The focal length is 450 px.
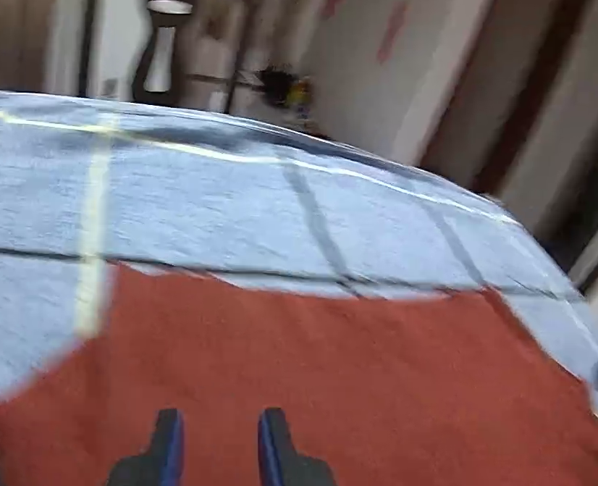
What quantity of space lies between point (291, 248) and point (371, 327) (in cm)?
8.0

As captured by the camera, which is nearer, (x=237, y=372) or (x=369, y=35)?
(x=237, y=372)

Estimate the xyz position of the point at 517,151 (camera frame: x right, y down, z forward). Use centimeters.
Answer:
(149.9, -65.0, 274.3)

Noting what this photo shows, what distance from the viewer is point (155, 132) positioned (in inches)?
14.20

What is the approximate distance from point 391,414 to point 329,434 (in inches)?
1.75

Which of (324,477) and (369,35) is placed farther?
(369,35)

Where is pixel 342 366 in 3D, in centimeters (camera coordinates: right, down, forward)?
(2.4, 6.6, 23.4)

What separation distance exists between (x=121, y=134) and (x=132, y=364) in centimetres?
23.0

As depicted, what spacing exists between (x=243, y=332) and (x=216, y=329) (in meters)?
0.01

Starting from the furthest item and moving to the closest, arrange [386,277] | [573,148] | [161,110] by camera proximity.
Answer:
[573,148]
[161,110]
[386,277]

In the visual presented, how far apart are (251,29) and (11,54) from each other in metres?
0.55

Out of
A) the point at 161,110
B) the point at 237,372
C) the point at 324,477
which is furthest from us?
the point at 161,110

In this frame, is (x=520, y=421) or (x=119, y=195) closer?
(x=520, y=421)

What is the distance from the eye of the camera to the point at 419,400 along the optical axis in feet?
0.78

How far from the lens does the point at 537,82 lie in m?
2.54

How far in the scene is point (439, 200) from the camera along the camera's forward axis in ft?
1.67

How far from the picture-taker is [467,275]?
1.285 ft

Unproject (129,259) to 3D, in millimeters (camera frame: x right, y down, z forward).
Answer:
(-97, 8, 243)

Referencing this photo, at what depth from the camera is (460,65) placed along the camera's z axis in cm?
218.6

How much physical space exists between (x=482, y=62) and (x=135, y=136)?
301.7cm

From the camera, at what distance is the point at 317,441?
0.19m

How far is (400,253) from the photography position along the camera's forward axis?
369mm

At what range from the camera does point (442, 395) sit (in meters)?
0.25
